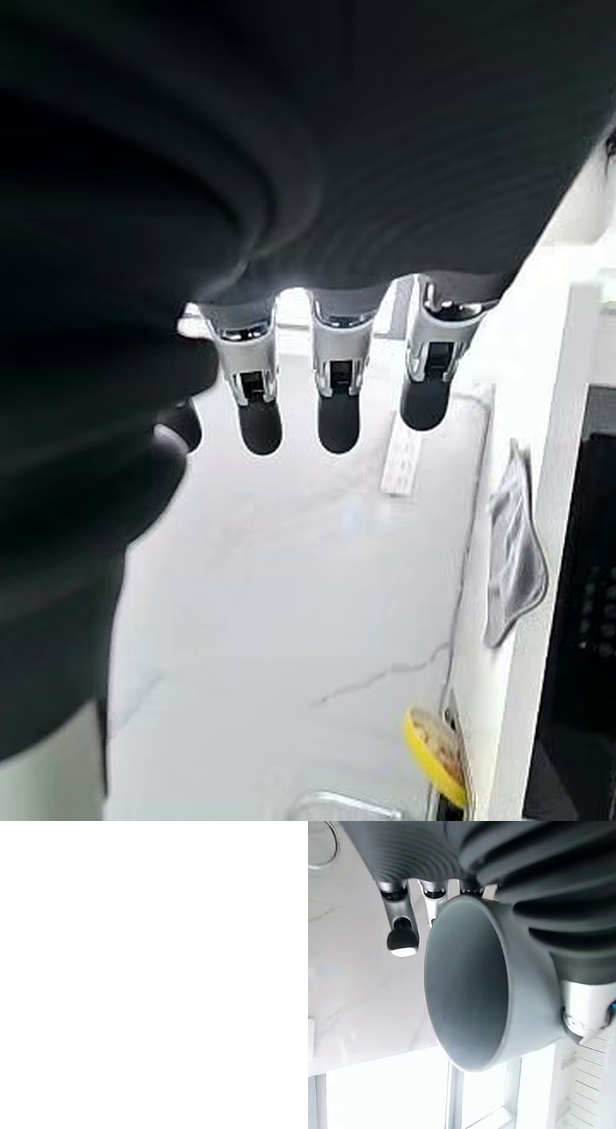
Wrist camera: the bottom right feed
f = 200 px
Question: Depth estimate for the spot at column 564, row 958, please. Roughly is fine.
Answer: approx. 7 cm

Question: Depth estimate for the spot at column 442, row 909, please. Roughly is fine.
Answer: approx. 12 cm

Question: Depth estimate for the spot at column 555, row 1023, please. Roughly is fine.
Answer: approx. 9 cm

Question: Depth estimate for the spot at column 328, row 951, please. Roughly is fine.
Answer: approx. 94 cm

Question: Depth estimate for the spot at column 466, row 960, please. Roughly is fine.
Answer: approx. 14 cm

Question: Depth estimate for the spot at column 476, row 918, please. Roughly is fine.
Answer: approx. 11 cm

